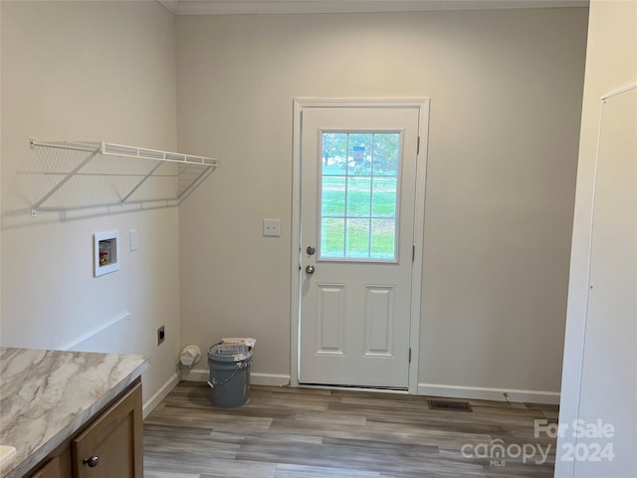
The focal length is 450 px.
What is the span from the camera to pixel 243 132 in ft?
10.1

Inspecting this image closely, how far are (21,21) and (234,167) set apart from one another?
5.05 feet

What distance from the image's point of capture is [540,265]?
9.76ft

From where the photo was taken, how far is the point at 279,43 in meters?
2.98

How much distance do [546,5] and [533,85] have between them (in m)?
0.47

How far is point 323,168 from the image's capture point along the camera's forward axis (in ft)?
9.98

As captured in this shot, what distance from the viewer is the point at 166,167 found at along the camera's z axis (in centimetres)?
297

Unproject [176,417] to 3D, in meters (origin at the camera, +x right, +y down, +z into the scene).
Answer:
(-0.88, 1.10, 2.80)

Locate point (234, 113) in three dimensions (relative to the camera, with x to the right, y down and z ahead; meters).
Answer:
(-0.57, -0.85, 3.06)

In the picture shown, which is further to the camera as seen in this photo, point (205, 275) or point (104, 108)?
point (205, 275)

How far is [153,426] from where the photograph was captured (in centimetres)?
269

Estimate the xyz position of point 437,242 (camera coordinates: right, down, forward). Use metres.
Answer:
(0.79, 0.02, 3.02)

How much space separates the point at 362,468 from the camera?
2.33 meters

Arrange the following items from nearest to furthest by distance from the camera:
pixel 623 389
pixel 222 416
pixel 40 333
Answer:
pixel 623 389 → pixel 40 333 → pixel 222 416

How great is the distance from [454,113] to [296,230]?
4.22ft

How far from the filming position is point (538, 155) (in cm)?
289

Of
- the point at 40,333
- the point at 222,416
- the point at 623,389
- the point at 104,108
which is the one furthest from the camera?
the point at 222,416

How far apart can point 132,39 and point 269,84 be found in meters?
0.87

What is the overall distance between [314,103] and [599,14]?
65.8 inches

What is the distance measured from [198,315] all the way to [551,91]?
279 cm

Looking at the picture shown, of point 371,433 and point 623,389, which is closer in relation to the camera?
point 623,389

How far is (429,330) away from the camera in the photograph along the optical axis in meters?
3.10

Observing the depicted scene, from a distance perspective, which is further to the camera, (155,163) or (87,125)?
(155,163)
